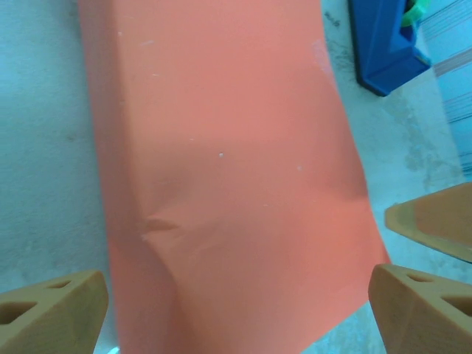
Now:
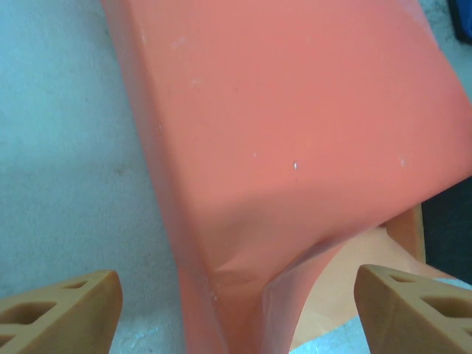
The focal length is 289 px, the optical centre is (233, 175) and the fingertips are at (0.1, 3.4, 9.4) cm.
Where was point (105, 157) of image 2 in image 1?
[57, 124]
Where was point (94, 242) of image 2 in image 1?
[38, 198]
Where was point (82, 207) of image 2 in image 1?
[30, 165]
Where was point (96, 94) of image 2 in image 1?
[55, 66]
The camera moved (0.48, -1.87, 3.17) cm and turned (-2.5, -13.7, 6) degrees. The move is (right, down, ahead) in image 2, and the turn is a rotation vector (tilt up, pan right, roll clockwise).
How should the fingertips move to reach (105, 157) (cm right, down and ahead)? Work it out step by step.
Match in image 1: (57, 124)
Lens distortion: small
Corrected for the turn = (57, 124) rotated by (2.5, 13.7, -6) degrees = (136, 130)
Parallax in x = 136 - 105 = 31 px
Pixels from centre = 136 - 233 = -97 px
Depth = (focal length × move right - pixels from centre × move ahead) / parallax = (289 × 0.48 - (-97) × 3.17) / 31 = (138.72 - (-307.49)) / 31 = 446.21 / 31 = 14.4 cm
Right of the camera = (x - centre x) × depth / focal length = (105 - 233) × 14.4 / 289 = -6.4 cm
Down from the camera = (y - centre y) × depth / focal length = (157 - 175) × 14.4 / 289 = -0.9 cm
From the fingertips = (right, down, depth) - fingertips = (-6.4, -0.9, 14.4) - (0.1, 3.4, 9.4) = (-6.5, -4.3, 5.0) cm
Between the fingers? no
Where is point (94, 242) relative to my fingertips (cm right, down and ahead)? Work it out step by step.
Match in image 1: (38, 198)
Lens distortion: small
Corrected for the turn = (38, 198) rotated by (2.5, 13.7, -6) degrees = (129, 198)
Parallax in y = 198 - 242 = -44 px
Pixels from centre = 198 - 175 = 23 px
Depth = (focal length × move down - pixels from centre × move ahead) / parallax = (289 × (-1.87) - 23 × 3.17) / (-44) = (-540.43 - 72.91) / (-44) = -613.34 / (-44) = 13.9 cm
Right of the camera = (x - centre x) × depth / focal length = (94 - 233) × 13.9 / 289 = -6.7 cm
Down from the camera = (y - centre y) × depth / focal length = (242 - 175) × 13.9 / 289 = 3.2 cm
From the fingertips = (right, down, depth) - fingertips = (-6.7, 3.2, 13.9) - (0.1, 3.4, 9.4) = (-6.8, -0.2, 4.5) cm
Between the fingers? no
